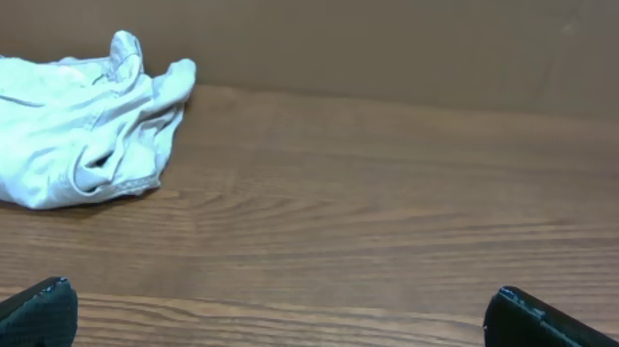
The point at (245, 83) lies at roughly 60.8 cm from the camera.
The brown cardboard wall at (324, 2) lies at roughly 54.6 cm from the camera.
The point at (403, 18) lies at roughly 56.0 cm from the camera.
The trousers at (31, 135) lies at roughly 36.2 cm from the camera.
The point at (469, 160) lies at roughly 50.5 cm from the camera.
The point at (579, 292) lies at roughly 35.0 cm from the camera.
